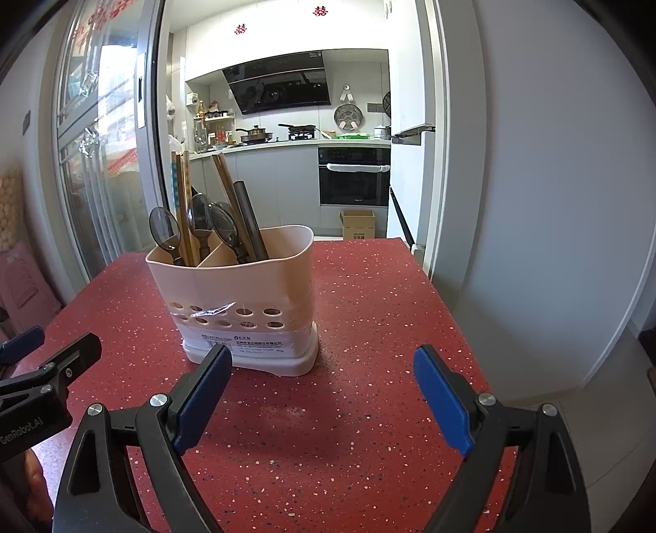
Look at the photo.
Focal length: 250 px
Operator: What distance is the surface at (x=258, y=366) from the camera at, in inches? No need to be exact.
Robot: 9in
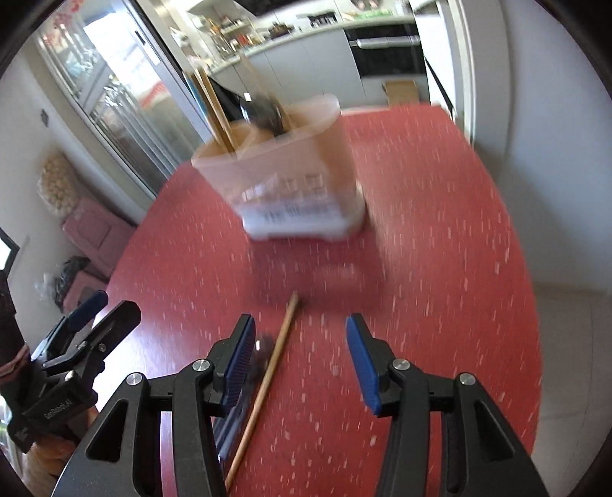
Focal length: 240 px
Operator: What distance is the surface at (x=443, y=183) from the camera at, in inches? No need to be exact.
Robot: 10in
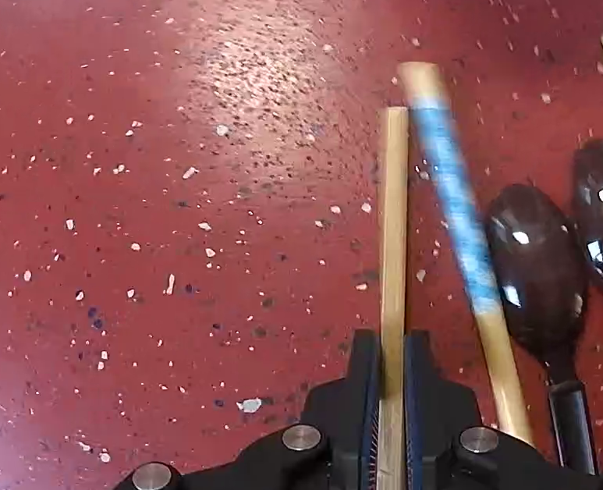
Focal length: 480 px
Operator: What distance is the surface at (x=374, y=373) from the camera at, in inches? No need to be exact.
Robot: 4in
